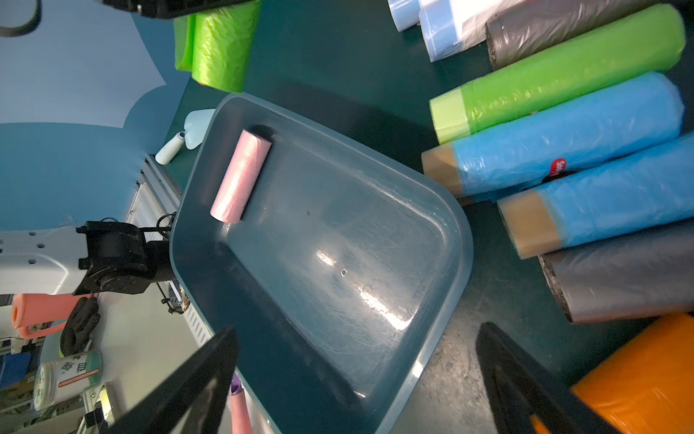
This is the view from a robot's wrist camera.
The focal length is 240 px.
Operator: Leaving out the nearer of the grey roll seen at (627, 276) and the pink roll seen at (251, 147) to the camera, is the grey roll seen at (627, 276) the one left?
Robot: no
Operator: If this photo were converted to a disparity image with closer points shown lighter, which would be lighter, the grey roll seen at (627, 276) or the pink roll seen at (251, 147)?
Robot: the grey roll
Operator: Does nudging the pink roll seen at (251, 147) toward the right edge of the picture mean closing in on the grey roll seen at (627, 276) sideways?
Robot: yes
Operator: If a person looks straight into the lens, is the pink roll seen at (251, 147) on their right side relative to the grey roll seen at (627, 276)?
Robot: yes
